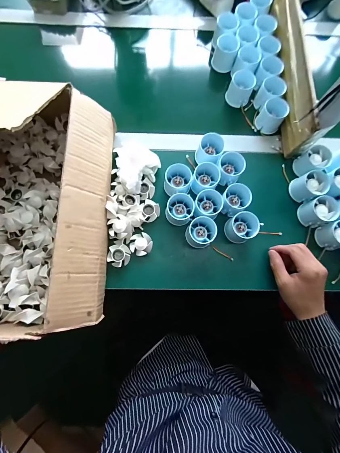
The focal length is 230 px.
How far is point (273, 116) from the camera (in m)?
0.473
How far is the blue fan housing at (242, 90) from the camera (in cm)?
51.0
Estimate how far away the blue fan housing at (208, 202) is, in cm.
45.3
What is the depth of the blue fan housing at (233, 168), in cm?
46.4
